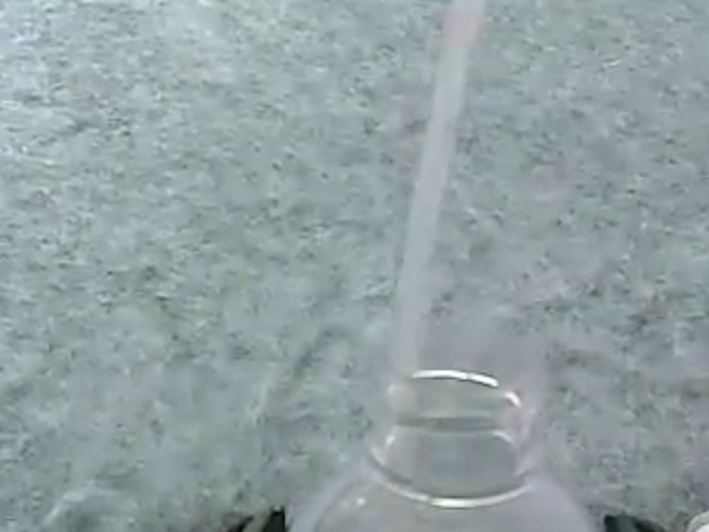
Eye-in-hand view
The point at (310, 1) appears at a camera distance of 13.3 in.
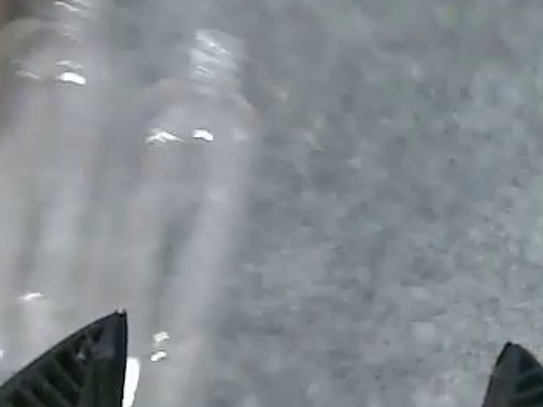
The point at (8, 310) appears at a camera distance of 9.1 in.
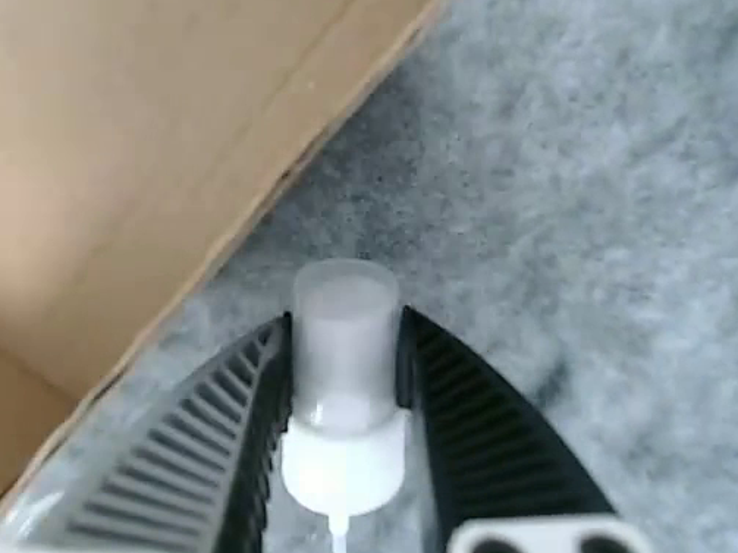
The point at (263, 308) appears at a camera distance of 6.2 in.
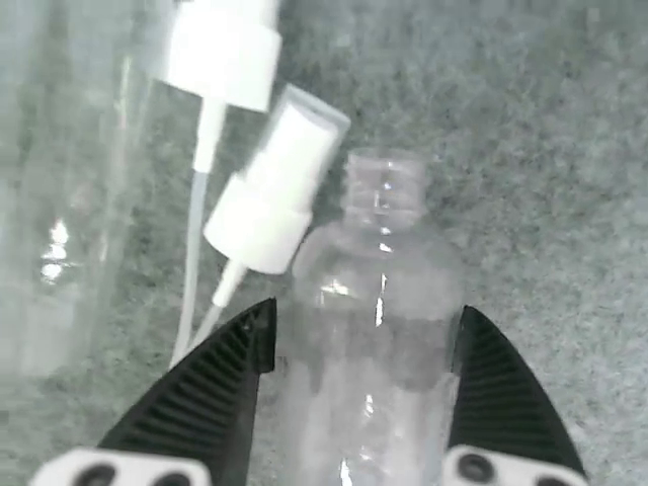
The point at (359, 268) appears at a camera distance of 5.2 in.
